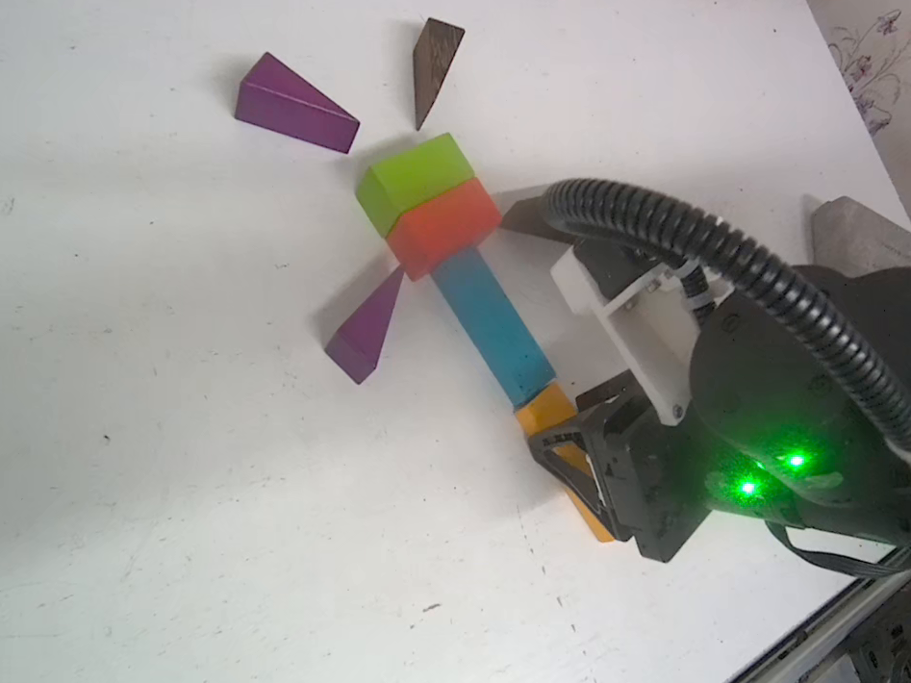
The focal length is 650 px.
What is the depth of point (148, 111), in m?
0.338
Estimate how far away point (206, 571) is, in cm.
29.2
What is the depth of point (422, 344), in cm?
37.2
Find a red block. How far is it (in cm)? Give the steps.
Location: (446, 226)
Endpoints: (396, 256), (490, 198)
Apparent size = sqrt((490 - 396)**2 + (256 - 198)**2) = 110 px
Real size ~ 6.5 cm
Distance = focal length * real size / apparent size = 650 * 6.5 / 110 = 38.4 cm
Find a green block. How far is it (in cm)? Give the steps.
Location: (427, 170)
Endpoints: (364, 211), (458, 147)
Apparent size = sqrt((458 - 364)**2 + (211 - 147)**2) = 114 px
Real size ~ 6.6 cm
Distance = focal length * real size / apparent size = 650 * 6.6 / 114 = 37.6 cm
